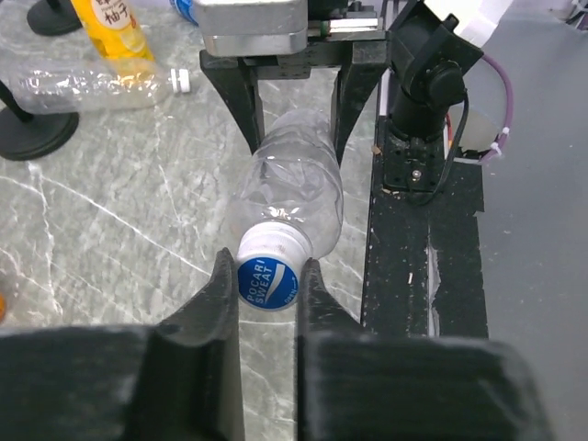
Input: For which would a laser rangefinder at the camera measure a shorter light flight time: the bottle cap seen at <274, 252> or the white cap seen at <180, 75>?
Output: the bottle cap
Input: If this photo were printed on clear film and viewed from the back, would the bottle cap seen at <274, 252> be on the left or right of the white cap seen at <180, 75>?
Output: left
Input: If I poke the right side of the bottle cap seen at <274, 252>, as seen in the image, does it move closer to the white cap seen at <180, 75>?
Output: yes
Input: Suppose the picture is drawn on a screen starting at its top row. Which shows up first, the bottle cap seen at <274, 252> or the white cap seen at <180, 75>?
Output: the white cap
